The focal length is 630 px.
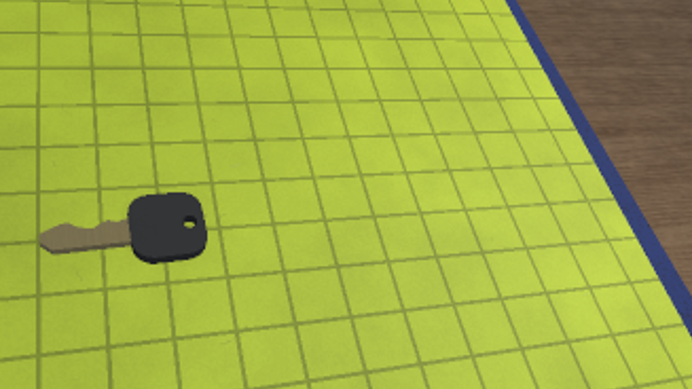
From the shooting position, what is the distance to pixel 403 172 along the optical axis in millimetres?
210

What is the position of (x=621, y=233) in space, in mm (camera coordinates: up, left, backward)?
(-14, -93, -219)

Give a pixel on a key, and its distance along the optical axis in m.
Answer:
(140,231), 0.168 m

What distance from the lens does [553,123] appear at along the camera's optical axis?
0.800 feet

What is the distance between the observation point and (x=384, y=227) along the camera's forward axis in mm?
195

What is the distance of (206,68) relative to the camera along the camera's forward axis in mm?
215

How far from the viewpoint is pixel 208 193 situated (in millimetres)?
186

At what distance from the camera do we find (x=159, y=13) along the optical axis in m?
0.23

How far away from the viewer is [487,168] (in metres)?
0.22

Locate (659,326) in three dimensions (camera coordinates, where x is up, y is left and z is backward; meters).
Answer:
(-0.041, -0.097, -0.200)

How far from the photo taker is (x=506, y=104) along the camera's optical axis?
0.799ft
